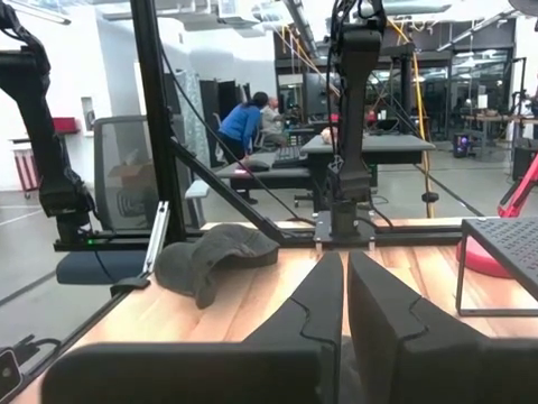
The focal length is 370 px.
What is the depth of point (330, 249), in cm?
73.6
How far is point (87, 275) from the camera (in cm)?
132.1
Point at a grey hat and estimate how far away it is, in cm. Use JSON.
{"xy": [235, 247], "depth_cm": 56.3}
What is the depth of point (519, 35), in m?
4.642
